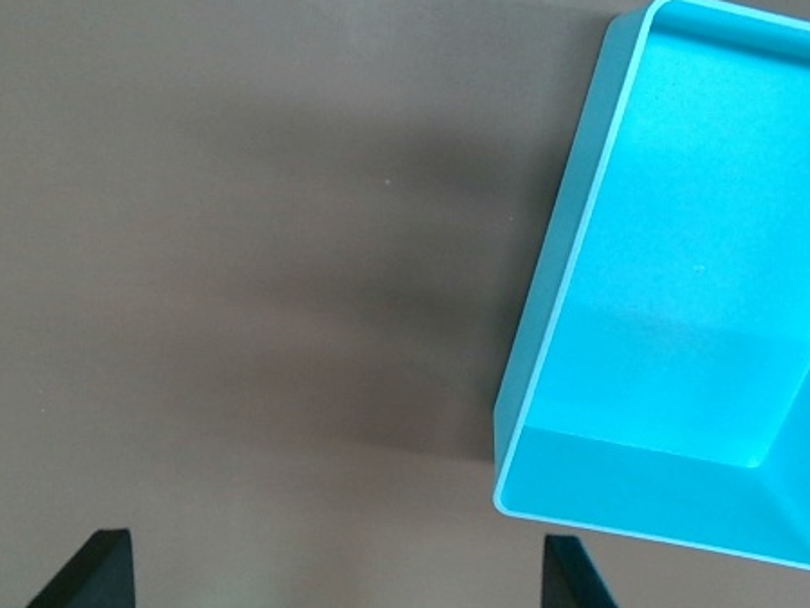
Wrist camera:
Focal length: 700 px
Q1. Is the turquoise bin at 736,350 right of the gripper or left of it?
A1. Right

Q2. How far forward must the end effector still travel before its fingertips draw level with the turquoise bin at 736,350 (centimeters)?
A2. Roughly 34.7 centimeters

